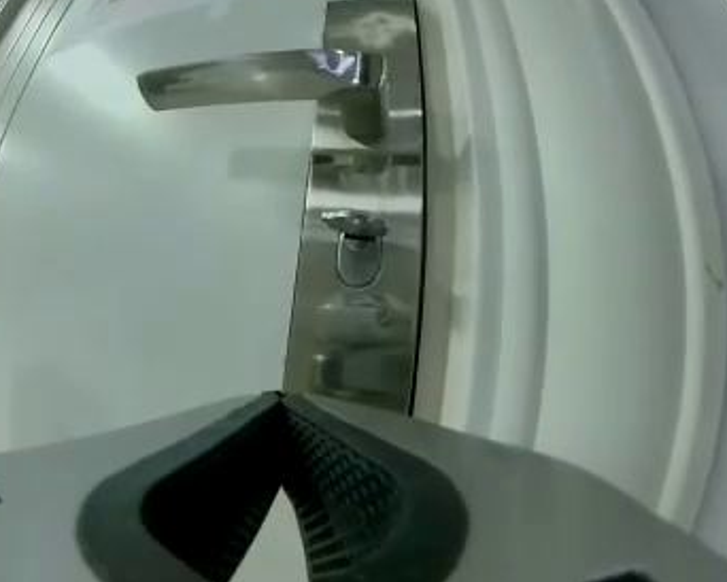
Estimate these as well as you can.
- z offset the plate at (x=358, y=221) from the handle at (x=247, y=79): 4.7 centimeters.
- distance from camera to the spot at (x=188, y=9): 21.2 centimeters.
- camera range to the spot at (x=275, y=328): 18.1 centimeters.
